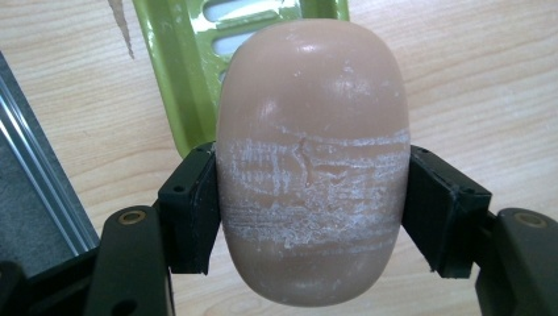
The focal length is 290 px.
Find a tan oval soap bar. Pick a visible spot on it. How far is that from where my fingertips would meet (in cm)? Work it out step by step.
Where the fingertips would meet: pixel (303, 177), depth ≈ 11.4 cm
Tan oval soap bar: pixel (312, 128), depth ≈ 6.4 cm
Forward = object depth - fingertip depth = 6.4 - 11.4 = -5.0 cm
Right of the fingertips ≈ -0.2 cm
Down from the fingertips ≈ -1.4 cm
Straight-line distance = √(forward² + right² + down²) = √((-5.0)² + (-0.2)² + (-1.4)²) = 5.2 cm
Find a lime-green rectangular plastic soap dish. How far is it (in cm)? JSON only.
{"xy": [196, 29], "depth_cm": 15.0}
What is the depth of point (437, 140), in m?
0.178
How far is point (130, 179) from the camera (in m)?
0.185
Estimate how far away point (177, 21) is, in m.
0.145
